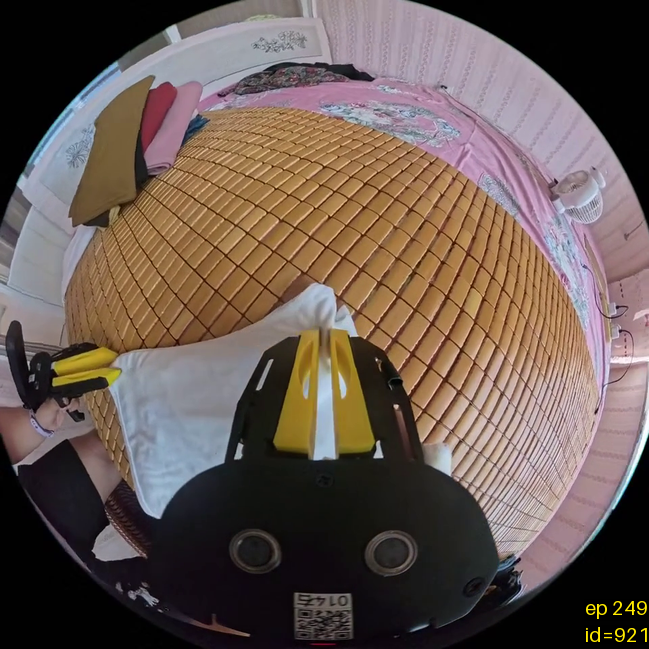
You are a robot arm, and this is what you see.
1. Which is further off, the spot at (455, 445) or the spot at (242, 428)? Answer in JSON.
{"answer": "spot at (455, 445)"}
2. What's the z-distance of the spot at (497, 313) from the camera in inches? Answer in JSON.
{"answer_in": 7.8}
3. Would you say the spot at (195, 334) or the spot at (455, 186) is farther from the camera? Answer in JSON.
{"answer": "spot at (455, 186)"}
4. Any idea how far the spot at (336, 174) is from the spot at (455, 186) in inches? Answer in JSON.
{"answer_in": 8.7}
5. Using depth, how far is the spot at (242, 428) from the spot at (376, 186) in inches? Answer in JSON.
{"answer_in": 12.6}
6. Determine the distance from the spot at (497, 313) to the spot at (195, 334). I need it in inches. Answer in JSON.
{"answer_in": 15.5}
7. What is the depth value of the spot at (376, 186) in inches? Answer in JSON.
{"answer_in": 9.0}
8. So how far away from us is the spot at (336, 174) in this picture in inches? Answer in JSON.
{"answer_in": 9.2}
